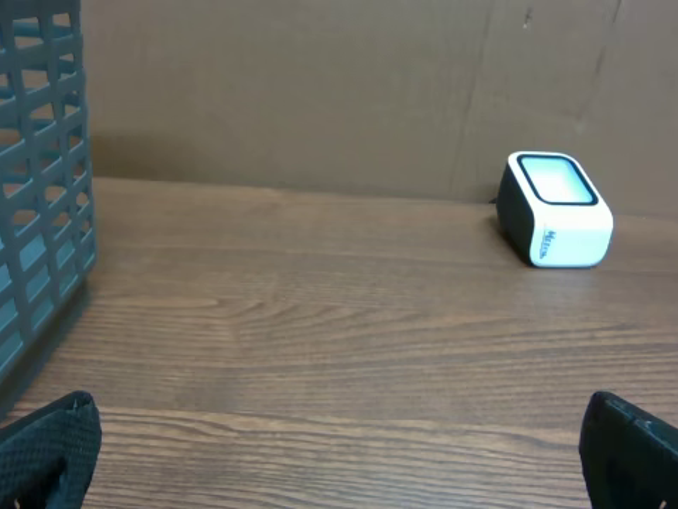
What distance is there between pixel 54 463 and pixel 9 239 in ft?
0.670

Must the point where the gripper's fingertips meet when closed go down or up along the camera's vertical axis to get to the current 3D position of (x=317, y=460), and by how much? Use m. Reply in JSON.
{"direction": "down", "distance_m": 0.088}

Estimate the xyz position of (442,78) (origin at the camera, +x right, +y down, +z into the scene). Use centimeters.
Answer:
(12.6, -21.4, 55.9)

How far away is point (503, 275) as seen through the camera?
474 mm

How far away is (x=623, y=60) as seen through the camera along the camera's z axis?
545 mm

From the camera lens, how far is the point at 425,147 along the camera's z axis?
0.601 m

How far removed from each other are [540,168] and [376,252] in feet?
0.679

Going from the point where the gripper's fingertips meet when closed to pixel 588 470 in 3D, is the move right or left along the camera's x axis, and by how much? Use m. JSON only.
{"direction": "right", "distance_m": 0.049}

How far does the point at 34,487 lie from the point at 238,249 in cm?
40.3

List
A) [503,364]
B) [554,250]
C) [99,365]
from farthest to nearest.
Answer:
[554,250], [503,364], [99,365]

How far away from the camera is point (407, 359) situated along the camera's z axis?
13.89 inches

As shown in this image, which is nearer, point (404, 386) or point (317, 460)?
point (317, 460)

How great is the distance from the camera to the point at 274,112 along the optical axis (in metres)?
0.584

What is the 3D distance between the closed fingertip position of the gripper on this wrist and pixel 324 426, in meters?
0.213

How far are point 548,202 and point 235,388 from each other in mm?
360

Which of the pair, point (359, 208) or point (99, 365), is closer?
point (99, 365)

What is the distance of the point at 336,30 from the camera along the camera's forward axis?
53.4cm

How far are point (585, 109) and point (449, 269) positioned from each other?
293 millimetres

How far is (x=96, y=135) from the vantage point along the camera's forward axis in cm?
60.2

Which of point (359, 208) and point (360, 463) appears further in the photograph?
point (359, 208)

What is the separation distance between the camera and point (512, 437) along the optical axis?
298 mm

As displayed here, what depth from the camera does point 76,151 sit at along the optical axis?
30.6cm

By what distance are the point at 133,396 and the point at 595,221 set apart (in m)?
0.450

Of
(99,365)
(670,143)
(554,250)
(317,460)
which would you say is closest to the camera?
(317,460)

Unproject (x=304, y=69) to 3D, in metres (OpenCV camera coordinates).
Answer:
(-0.042, -0.224, 0.558)

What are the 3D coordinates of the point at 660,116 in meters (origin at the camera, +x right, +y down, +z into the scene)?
(0.403, -0.173, 0.576)

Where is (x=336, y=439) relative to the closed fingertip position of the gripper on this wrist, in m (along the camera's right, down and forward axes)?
(0.001, 0.081, 0.191)
